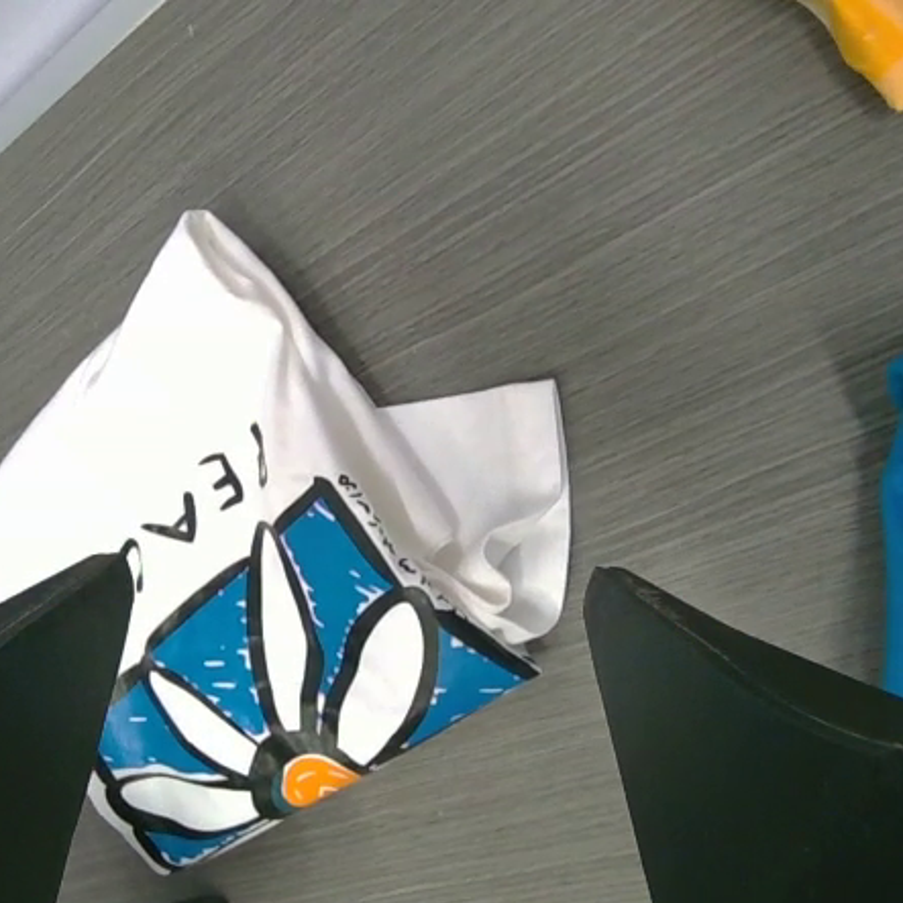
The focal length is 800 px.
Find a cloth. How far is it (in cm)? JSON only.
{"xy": [349, 565], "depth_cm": 30.5}
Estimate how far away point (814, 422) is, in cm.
26.4
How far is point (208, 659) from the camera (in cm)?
34.4
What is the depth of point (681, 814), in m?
0.105
